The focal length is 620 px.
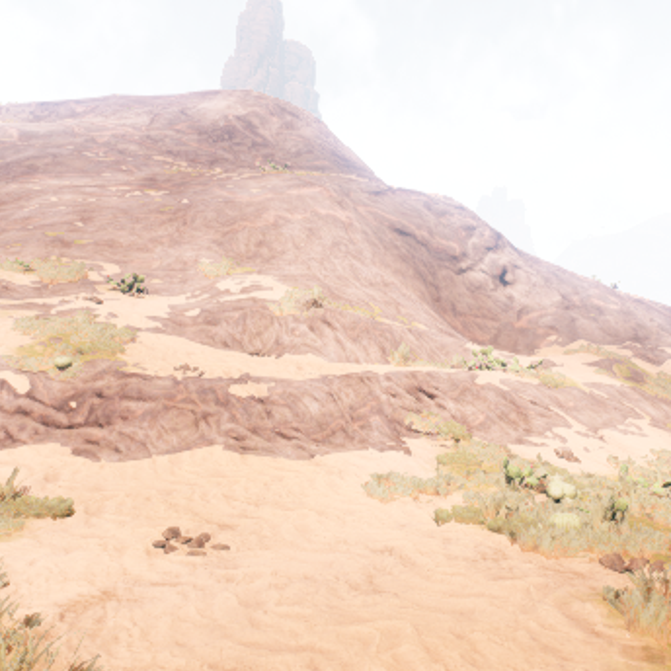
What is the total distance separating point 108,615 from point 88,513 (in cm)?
259

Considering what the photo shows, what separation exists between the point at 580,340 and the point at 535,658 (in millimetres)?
20264

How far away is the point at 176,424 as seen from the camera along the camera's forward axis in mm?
9058

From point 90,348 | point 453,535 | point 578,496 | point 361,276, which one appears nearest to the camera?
point 453,535

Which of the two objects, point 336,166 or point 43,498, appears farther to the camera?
point 336,166

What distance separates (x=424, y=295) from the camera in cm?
2066

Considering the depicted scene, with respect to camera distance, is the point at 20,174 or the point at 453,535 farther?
the point at 20,174

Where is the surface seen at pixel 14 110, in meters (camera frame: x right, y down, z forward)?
(-18.36, -13.23, 36.90)

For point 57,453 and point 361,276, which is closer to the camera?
point 57,453

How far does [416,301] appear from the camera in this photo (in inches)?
763

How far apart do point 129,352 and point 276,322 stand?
3.40 metres

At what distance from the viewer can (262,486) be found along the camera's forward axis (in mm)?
7648

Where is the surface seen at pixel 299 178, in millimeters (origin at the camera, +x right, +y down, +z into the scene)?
(-1305, -6077, 23512)

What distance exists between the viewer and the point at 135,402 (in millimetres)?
9181

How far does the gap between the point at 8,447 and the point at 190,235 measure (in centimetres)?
1100

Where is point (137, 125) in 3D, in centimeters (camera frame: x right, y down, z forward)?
(-1029, -1119, 3302)

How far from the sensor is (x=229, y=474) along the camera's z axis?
8.12 meters

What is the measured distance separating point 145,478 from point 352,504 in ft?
7.92

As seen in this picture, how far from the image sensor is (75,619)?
12.6 ft

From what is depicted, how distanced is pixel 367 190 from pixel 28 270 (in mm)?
13293

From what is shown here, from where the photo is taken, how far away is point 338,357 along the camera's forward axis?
13.4 metres

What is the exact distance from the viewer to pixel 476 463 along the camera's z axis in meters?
9.24

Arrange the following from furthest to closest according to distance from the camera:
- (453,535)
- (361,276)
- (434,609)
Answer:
(361,276), (453,535), (434,609)
